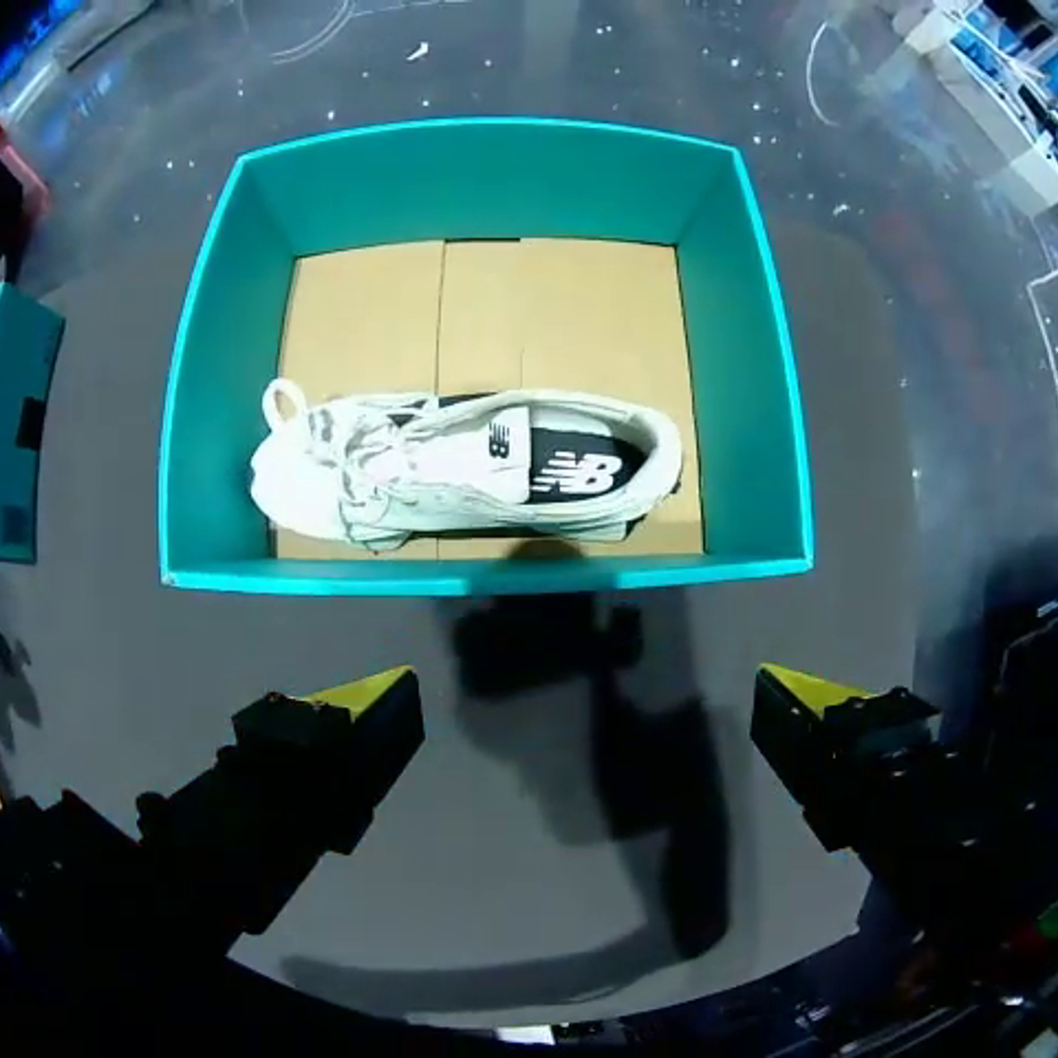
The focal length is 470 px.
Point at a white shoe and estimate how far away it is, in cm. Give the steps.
Pixel: (369, 472)
Edge pixels: (464, 531), (469, 397)
Size in the image = sqrt((469 - 464)^2 + (531 - 397)^2) = 134 px
Real size ≈ 7.1 cm
Distance from the camera = focal length * real size / size in the image = 470 * 7.1 / 134 = 24.9 cm
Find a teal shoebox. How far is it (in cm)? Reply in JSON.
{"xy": [468, 177], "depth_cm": 27.6}
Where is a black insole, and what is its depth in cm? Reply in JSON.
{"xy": [574, 463], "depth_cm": 29.6}
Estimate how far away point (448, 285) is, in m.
0.35
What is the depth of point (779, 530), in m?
0.26
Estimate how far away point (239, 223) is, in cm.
21.7
